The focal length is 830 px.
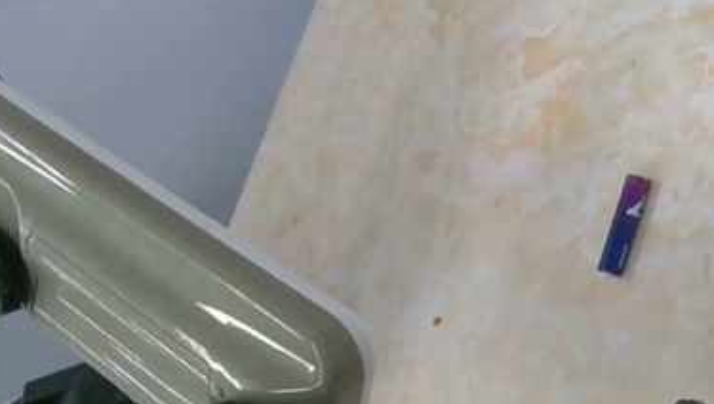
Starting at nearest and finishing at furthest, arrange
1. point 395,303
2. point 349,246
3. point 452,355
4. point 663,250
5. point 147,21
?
point 663,250, point 452,355, point 395,303, point 349,246, point 147,21

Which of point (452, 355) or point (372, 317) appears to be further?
point (372, 317)

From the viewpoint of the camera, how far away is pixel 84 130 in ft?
2.366

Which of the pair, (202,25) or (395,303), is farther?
(202,25)

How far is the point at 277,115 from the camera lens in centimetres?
71.2

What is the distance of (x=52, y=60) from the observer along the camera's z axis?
0.702 m

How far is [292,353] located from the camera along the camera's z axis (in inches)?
5.75

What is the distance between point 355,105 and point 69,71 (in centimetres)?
25.3

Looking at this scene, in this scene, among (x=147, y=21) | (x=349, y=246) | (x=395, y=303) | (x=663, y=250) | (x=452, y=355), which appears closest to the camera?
(x=663, y=250)

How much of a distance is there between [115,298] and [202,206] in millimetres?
608

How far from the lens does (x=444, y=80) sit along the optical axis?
1.668ft

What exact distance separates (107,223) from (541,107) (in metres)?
0.292

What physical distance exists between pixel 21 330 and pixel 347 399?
655 millimetres

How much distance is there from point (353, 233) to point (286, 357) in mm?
396

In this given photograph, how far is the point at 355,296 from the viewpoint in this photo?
51.4 cm

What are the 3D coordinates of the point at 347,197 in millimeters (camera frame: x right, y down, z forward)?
(-4, -2, 564)

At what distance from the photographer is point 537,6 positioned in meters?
0.452

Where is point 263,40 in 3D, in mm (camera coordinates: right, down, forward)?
(-78, -138, 763)

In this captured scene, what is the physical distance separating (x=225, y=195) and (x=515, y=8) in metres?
0.384

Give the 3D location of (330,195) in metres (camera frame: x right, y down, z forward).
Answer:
(-0.016, -0.003, 0.587)

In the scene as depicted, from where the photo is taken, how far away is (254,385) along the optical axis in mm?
150

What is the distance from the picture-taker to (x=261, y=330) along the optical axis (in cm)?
14.9
